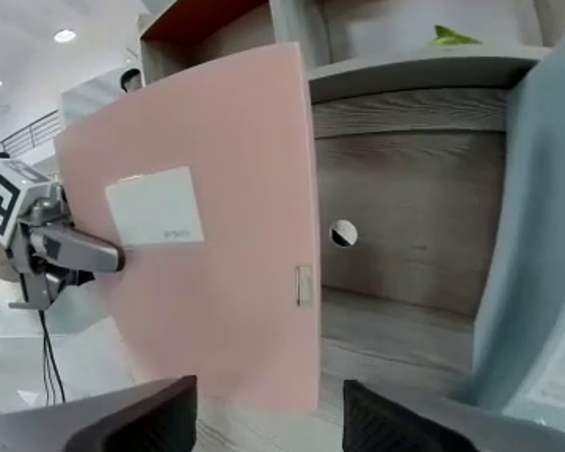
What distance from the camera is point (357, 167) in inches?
14.71

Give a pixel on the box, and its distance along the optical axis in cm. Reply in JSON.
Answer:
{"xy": [203, 248], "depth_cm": 17.2}

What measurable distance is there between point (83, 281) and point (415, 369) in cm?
43.2

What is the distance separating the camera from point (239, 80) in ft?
0.466

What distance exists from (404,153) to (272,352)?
31.7 cm

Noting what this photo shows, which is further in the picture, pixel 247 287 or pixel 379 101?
pixel 379 101

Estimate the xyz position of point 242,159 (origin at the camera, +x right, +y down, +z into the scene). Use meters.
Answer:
(-0.025, -0.043, 0.152)

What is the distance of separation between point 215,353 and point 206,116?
0.199m

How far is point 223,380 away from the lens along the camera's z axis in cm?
20.4

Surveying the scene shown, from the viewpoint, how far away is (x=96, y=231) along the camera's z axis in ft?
0.599

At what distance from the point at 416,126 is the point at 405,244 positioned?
17.5 centimetres

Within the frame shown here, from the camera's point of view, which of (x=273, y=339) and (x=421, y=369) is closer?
(x=273, y=339)

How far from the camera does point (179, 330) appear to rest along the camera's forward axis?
194 mm

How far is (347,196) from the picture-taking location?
0.397 metres

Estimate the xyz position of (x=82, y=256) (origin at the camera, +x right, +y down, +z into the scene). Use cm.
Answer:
(-17.6, 2.1, 16.8)

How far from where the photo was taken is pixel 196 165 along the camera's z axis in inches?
6.19

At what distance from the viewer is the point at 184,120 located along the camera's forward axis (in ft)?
0.499

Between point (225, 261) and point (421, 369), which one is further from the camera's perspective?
point (421, 369)
